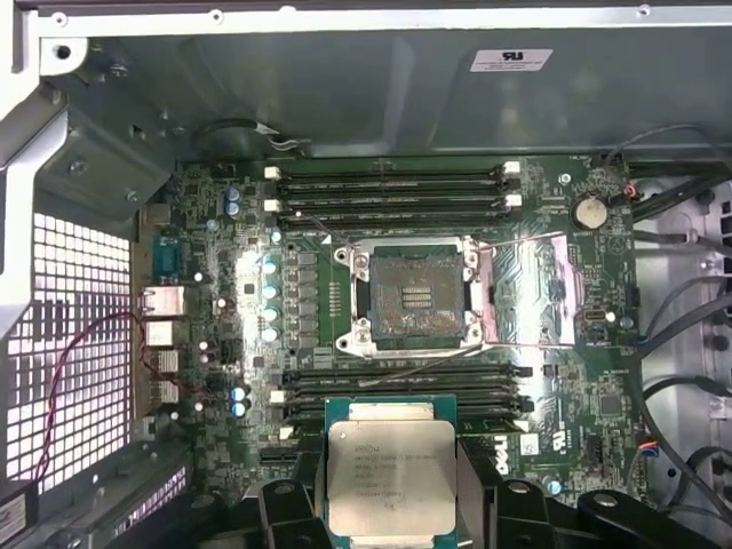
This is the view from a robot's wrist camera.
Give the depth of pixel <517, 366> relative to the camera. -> 283mm
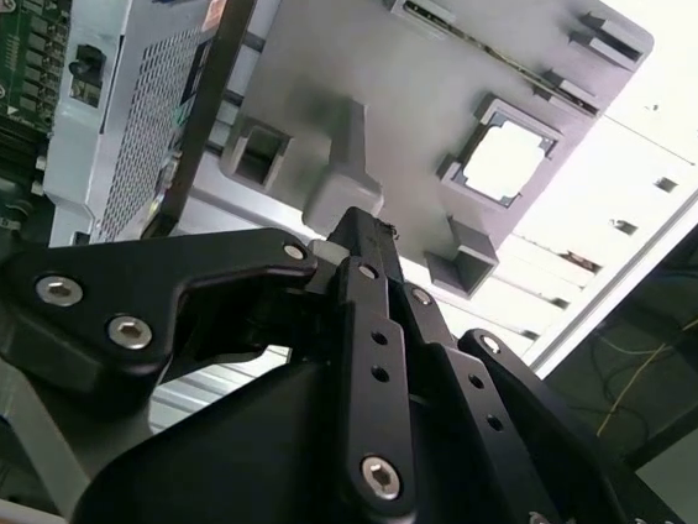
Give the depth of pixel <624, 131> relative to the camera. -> 343mm
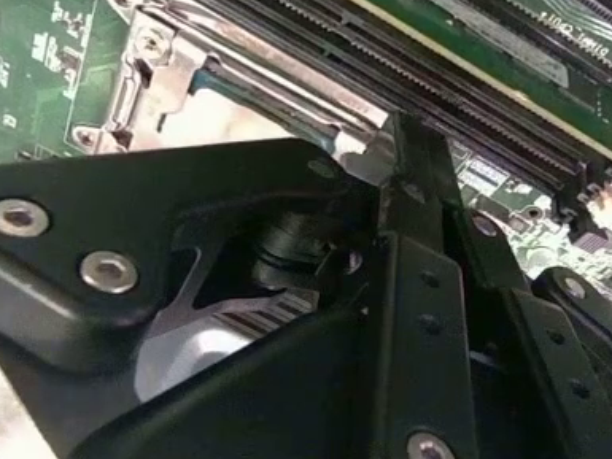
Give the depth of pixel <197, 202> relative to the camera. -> 92mm
